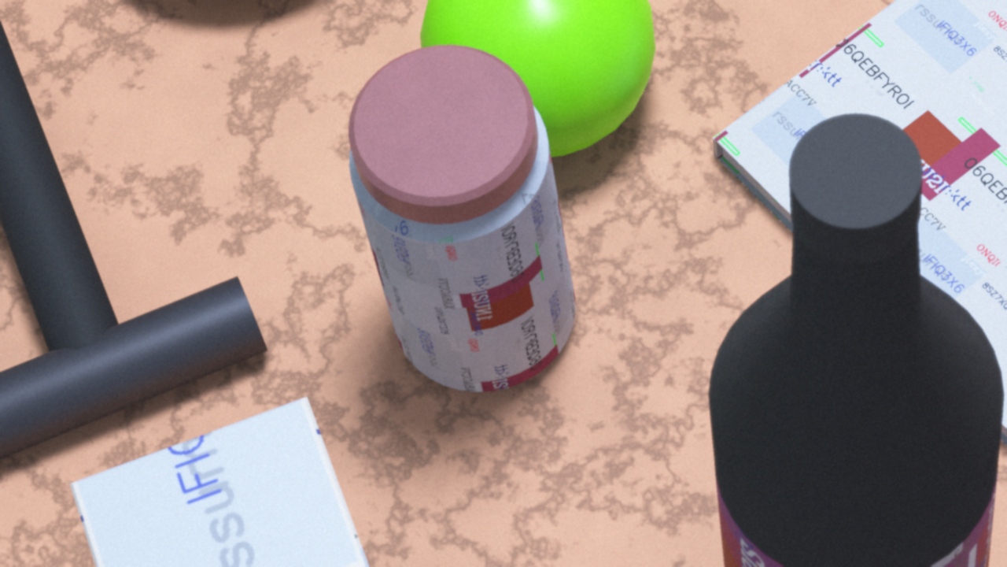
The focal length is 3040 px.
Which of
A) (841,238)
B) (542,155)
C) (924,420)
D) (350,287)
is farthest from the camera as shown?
(350,287)

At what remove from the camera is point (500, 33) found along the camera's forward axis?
3.243 ft

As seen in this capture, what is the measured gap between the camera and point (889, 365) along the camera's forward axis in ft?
2.413

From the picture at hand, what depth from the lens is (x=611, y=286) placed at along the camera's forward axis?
1.019 meters

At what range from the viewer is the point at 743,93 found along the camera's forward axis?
41.31 inches

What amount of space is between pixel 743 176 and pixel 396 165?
0.174 m

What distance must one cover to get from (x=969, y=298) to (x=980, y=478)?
21.8 centimetres

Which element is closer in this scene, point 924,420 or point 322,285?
point 924,420

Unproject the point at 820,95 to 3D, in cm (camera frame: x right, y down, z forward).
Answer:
(10.7, -6.4, 103.1)

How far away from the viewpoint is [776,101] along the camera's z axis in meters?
1.032

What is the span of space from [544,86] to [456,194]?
0.106m

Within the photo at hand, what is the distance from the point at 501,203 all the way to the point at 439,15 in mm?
120

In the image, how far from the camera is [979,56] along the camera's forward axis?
1.032m

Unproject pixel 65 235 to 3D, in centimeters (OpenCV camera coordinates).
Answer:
(-14.7, -1.6, 102.2)

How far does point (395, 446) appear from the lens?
999 millimetres

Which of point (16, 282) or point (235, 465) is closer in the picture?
point (235, 465)

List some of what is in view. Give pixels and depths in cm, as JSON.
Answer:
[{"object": "bottle", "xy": [856, 381], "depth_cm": 73.7}]

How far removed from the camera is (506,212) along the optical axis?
91.0 cm
